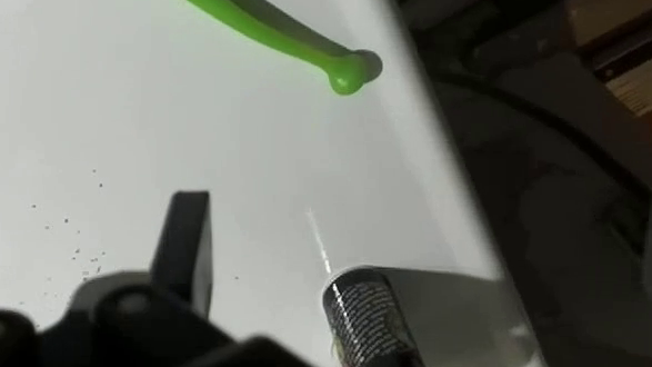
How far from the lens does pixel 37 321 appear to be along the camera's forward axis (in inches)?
17.10

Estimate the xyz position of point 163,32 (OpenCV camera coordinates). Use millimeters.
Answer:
(-73, -68, 359)

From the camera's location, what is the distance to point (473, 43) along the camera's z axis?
4.822ft

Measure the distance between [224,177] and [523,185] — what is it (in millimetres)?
808

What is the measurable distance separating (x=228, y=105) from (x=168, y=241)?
256 millimetres

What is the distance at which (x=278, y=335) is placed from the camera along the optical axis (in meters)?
0.480

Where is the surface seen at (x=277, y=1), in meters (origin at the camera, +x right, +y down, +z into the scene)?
(-0.022, -0.082, 0.362)

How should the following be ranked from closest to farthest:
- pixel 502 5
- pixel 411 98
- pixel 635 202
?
pixel 411 98 → pixel 635 202 → pixel 502 5

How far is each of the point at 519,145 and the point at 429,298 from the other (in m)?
0.789

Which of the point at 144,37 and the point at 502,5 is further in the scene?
the point at 502,5

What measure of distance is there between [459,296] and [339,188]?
11.6 cm

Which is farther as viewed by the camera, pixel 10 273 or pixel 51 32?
pixel 10 273

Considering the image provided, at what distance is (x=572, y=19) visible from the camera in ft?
4.581

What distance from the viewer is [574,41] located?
1417 mm

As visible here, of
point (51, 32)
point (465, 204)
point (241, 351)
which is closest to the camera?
point (241, 351)

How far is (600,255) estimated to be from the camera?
1.023 metres

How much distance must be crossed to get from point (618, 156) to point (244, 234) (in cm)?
85.1

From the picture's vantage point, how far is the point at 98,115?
374 mm

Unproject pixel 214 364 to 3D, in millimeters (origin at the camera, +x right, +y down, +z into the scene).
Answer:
(-13, 21, 95)

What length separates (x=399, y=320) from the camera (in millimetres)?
440

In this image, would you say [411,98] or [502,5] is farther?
[502,5]

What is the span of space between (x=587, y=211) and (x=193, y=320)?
1034mm

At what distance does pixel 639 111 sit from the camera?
1467 mm
